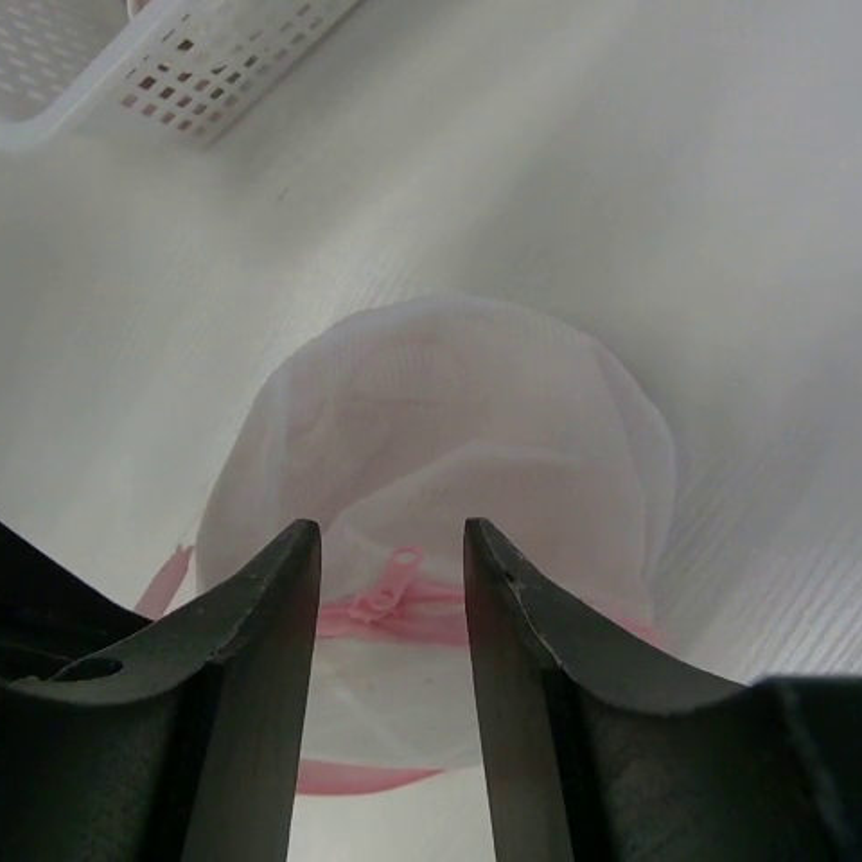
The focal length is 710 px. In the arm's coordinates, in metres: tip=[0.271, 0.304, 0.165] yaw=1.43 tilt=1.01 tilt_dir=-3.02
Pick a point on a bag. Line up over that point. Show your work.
Bag: pixel (433, 413)
Where the gripper would land: (528, 515)
Error right in the picture ≈ -0.043 m
Error up in the picture ≈ 0.043 m
Picture right, in the arm's axes = (cos(yaw), sin(yaw)) = (cos(1.43), sin(1.43)) = (0.140, 0.990)
Picture up, in the arm's axes = (-sin(yaw), cos(yaw)) = (-0.990, 0.140)
Move = error right * picture right + error up * picture up = -0.043 * (0.140, 0.990) + 0.043 * (-0.990, 0.140) = (-0.049, -0.037) m
Goal = tip + move = (0.271, 0.304) + (-0.049, -0.037) = (0.222, 0.267) m
Length of the move = sqrt((-0.049)^2 + (-0.037)^2) = 0.061 m
Lined up before moving (within 0.02 m)? 0.061 >= 0.02, so no
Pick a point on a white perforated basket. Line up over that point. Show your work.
White perforated basket: pixel (31, 70)
Where the gripper would land: (528, 515)
Error right in the picture ≈ -0.202 m
Error up in the picture ≈ 0.191 m
Picture right, in the arm's axes = (cos(yaw), sin(yaw)) = (cos(1.43), sin(1.43)) = (0.140, 0.990)
Picture up, in the arm's axes = (-sin(yaw), cos(yaw)) = (-0.990, 0.140)
Move = error right * picture right + error up * picture up = -0.202 * (0.140, 0.990) + 0.191 * (-0.990, 0.140) = (-0.217, -0.173) m
Goal = tip + move = (0.271, 0.304) + (-0.217, -0.173) = (0.054, 0.131) m
Length of the move = sqrt((-0.217)^2 + (-0.173)^2) = 0.278 m
Lined up before moving (within 0.02 m)? 0.278 >= 0.02, so no
